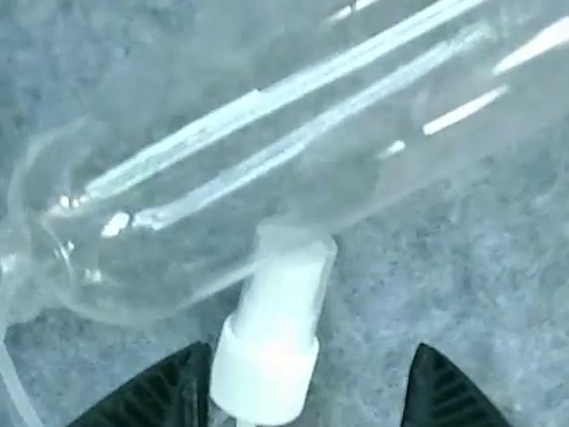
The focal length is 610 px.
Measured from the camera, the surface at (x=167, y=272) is 0.141 m away.
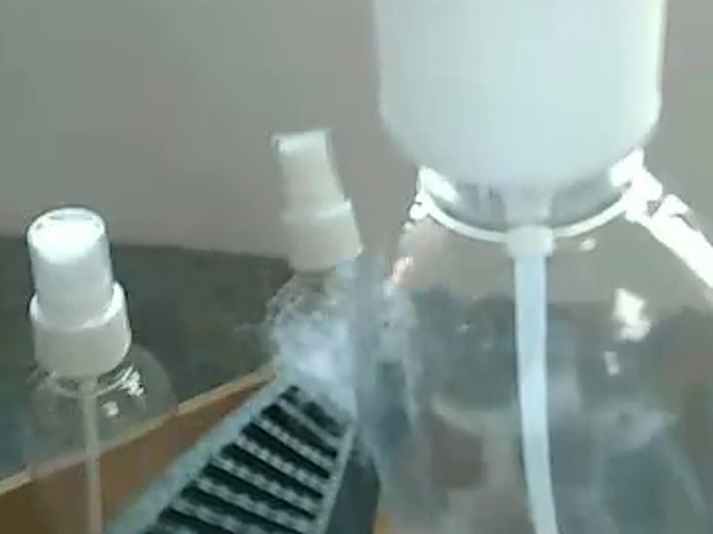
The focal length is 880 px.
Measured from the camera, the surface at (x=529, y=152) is 0.085 m away.
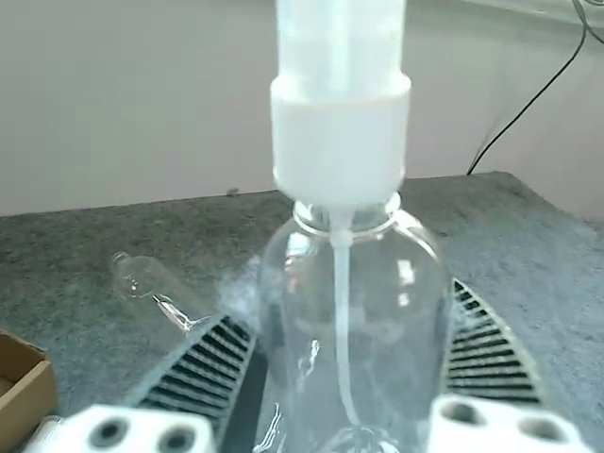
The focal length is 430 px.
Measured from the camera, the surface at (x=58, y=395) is 0.264 m away.
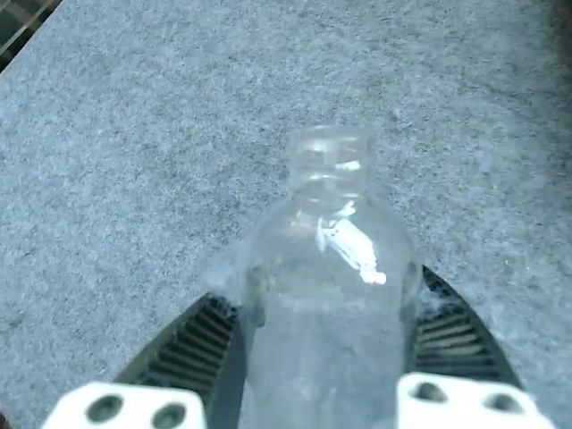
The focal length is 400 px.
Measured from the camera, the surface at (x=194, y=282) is 0.223 m away.
